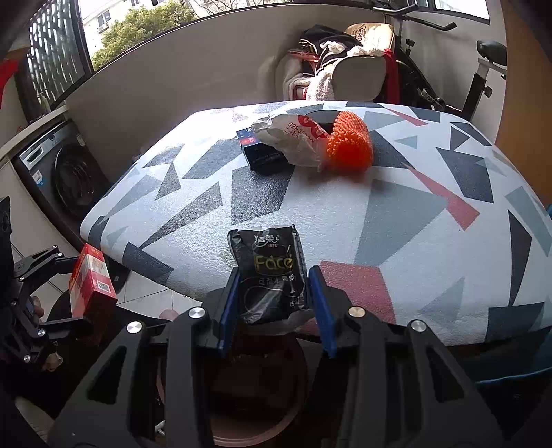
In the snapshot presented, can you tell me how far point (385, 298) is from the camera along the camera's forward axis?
153mm

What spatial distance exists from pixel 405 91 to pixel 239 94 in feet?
3.227

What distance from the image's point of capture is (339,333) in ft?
0.228

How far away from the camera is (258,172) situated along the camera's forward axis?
0.316 metres

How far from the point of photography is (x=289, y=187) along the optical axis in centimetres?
27.4

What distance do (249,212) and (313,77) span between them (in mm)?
1011

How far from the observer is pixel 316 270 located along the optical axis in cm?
11.6

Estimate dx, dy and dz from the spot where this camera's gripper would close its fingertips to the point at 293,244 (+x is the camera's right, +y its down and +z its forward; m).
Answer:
(0.010, -0.022, 0.003)

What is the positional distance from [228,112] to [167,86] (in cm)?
74.1

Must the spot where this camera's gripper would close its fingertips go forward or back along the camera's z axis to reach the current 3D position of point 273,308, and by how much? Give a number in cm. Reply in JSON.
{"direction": "back", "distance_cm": 2.1}

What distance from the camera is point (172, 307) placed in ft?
2.350

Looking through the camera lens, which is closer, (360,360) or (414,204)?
(360,360)

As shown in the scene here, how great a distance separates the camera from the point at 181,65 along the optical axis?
0.889 meters

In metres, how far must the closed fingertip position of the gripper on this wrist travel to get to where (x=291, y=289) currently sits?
0.017

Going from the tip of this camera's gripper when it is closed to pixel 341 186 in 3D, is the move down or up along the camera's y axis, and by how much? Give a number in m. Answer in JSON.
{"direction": "up", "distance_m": 0.080}

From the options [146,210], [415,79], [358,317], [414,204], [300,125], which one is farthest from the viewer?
[415,79]

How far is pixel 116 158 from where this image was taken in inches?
42.61

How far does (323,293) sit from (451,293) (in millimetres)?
145

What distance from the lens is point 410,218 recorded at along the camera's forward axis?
201mm

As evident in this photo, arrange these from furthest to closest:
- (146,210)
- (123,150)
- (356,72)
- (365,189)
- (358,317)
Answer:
(123,150)
(356,72)
(146,210)
(365,189)
(358,317)

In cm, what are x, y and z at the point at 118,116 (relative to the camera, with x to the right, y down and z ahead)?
(-97.9, -64.6, 92.7)

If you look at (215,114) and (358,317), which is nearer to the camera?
(358,317)

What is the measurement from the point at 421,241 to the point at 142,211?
0.402 meters

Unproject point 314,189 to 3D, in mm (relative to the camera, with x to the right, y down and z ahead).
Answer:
(49, -41, 264)

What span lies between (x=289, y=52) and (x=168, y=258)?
1.272 metres

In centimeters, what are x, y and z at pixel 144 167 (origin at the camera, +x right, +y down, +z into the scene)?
(-33.0, -13.4, 44.6)

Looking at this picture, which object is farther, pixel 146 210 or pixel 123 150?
pixel 123 150
